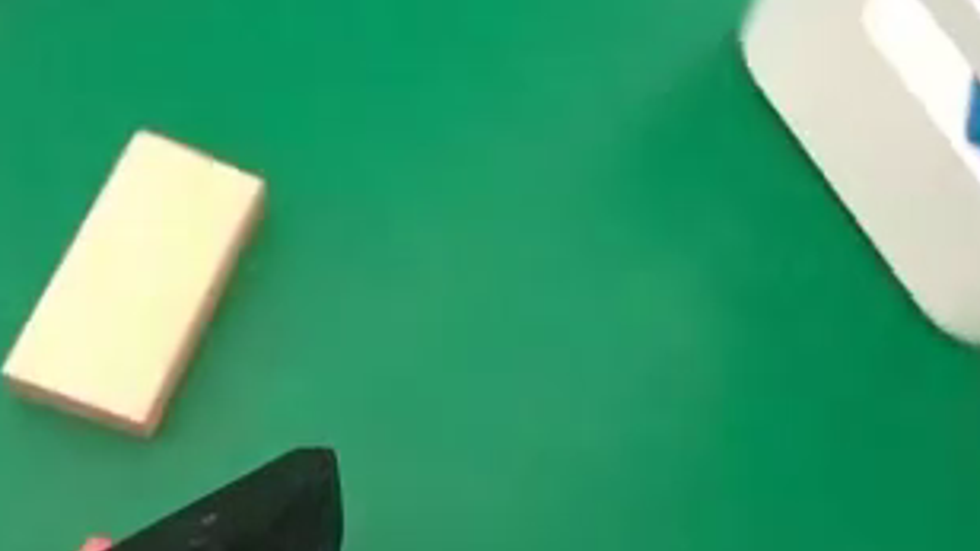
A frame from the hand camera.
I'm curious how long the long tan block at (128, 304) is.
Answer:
Maybe 6.1 centimetres.
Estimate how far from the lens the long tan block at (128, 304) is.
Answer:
Around 21.2 centimetres.
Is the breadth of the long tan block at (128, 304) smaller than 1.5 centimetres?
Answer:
no
